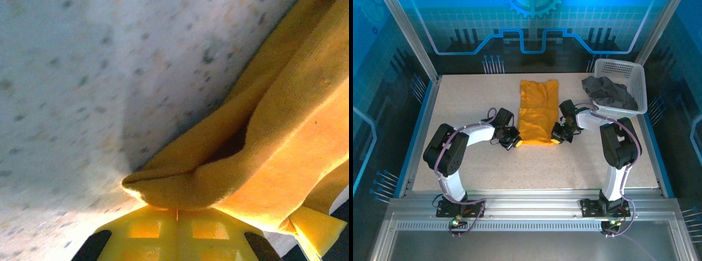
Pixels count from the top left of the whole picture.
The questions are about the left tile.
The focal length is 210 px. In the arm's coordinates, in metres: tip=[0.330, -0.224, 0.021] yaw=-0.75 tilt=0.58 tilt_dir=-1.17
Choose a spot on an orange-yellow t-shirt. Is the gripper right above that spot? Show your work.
Orange-yellow t-shirt: pixel (284, 136)
Where the gripper would land: (166, 191)
Error right in the image ≈ 0.032 m
Error up in the image ≈ 0.039 m
Image right, in the arm's axes = (cos(yaw), sin(yaw)) = (cos(-0.75), sin(-0.75)) = (0.732, -0.682)
Image up, in the arm's axes = (-sin(yaw), cos(yaw)) = (0.682, 0.732)
Move = error right · image right + error up · image up = 0.032 · (0.732, -0.682) + 0.039 · (0.682, 0.732) = (0.050, 0.007) m
Target = tip + move = (0.330, -0.224) + (0.050, 0.007) = (0.380, -0.217) m
Length of the move = √(0.050² + 0.007²) = 0.050 m
Lined up (within 0.02 m)? 0.050 ≥ 0.02, so no
